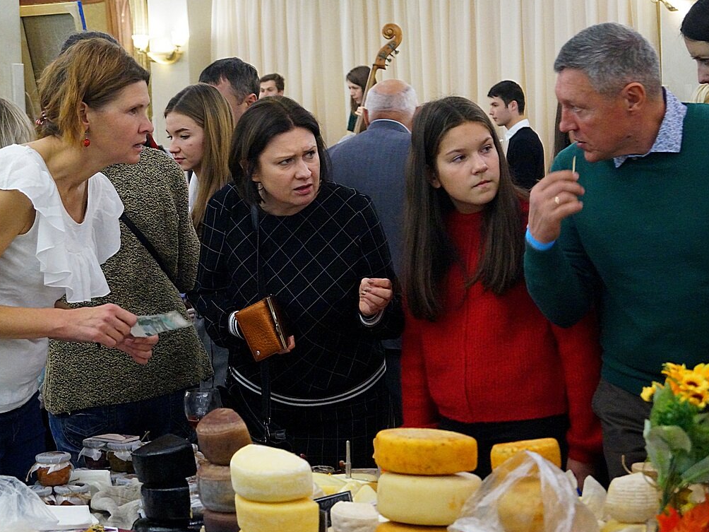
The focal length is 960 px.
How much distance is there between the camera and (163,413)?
269cm

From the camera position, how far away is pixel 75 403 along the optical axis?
2.56m

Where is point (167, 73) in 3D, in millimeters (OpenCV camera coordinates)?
(-1847, -1906, 9438)

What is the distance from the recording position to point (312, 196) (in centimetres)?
252

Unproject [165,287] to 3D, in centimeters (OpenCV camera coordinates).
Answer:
(-53, 6, 269)

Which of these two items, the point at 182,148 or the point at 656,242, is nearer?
the point at 656,242

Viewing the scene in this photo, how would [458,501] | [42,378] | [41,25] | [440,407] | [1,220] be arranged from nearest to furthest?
[458,501] < [1,220] < [440,407] < [42,378] < [41,25]

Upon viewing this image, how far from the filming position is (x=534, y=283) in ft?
6.65

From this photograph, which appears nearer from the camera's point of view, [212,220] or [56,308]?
[56,308]

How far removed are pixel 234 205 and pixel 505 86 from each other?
197 inches

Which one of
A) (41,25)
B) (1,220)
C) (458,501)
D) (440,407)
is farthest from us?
(41,25)

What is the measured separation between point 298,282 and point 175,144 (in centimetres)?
104

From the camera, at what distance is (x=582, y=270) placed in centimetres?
216

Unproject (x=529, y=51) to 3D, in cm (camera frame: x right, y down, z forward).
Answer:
(149, -184, 823)

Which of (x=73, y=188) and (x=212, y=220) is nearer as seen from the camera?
(x=73, y=188)

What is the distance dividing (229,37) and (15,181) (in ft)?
26.0

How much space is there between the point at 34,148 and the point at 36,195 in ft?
0.51

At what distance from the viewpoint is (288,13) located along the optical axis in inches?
365

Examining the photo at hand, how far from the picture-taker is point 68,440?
2.63m

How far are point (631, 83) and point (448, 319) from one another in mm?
670

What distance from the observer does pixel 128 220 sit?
2.61 metres

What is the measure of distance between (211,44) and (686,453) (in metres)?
8.99

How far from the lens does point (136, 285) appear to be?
2626 mm
